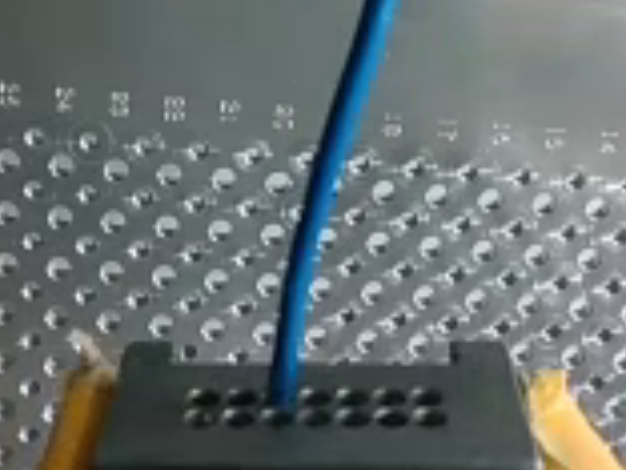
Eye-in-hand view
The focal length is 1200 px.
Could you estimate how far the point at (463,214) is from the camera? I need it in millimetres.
Its depth is about 452 mm.
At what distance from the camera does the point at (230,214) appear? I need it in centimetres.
The point at (230,214) sits about 45.0 cm away.
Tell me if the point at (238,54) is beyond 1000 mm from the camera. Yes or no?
no
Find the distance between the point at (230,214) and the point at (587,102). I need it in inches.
They're about 5.4 in apart.
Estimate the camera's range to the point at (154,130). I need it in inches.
Maybe 17.3 in.
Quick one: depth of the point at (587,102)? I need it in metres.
0.440 m or so.
